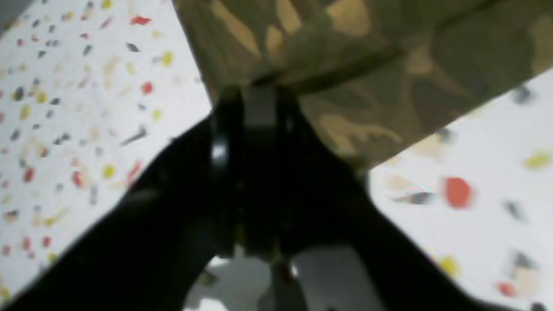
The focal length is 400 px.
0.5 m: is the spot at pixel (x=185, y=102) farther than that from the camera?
no
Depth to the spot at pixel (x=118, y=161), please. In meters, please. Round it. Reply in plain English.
The spot at pixel (x=118, y=161) is at a depth of 0.27 m.
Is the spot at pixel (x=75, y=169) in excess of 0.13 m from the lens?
yes
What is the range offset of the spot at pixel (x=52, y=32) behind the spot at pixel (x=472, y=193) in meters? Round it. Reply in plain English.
With the spot at pixel (x=472, y=193) set to zero depth, the spot at pixel (x=52, y=32) sits at 0.18 m.
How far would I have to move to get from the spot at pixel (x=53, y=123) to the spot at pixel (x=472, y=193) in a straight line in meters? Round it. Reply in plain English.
As the crow flies, the spot at pixel (x=53, y=123) to the spot at pixel (x=472, y=193) is 0.31 m.
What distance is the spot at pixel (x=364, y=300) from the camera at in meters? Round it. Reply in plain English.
The depth at the spot at pixel (x=364, y=300) is 0.06 m.
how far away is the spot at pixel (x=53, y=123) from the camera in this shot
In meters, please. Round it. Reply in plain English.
The distance from the camera to the spot at pixel (x=53, y=123) is 0.32 m.
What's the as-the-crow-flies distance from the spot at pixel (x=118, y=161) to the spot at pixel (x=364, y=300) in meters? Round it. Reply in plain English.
From the spot at pixel (x=118, y=161) to the spot at pixel (x=364, y=300) it is 0.24 m.
